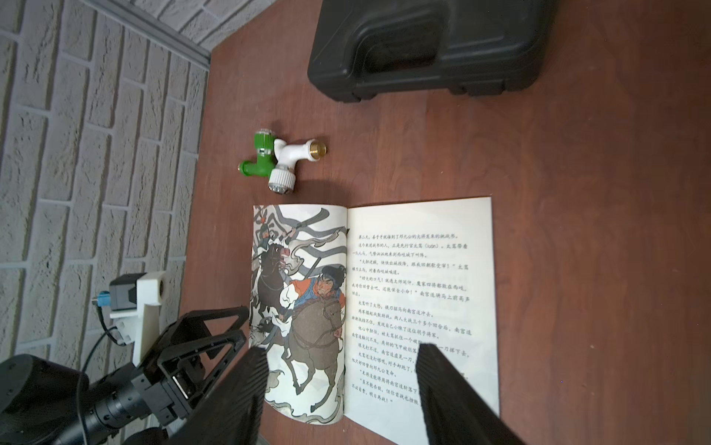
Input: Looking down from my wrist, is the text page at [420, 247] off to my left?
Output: no
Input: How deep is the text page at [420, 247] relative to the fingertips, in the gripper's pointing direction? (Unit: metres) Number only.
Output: 0.161
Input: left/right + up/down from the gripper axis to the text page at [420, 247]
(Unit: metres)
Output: 0.078 to the right, 0.055 down
